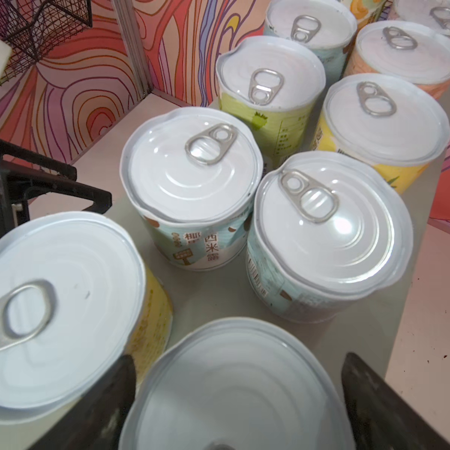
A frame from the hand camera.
Question: How far left or right, up or down, and forward or back must the fingertips move to reach the yellow-label can at 38,312? Roughly is fine. Answer in a sentence.
Answer: Move the gripper 3 inches to the left, 1 inch up and 1 inch forward.

Question: Still short of the green-label can at 269,81 after the jaws advance 10 inches straight ahead? Write 1 for yes and 0 for no.
Answer: 0

Question: How far should the hand move laterally to line up with the green-label can at 269,81? Roughly is fine. Reply in plain English.
Answer: 1 inch to the right to line up with the green-label can at 269,81.

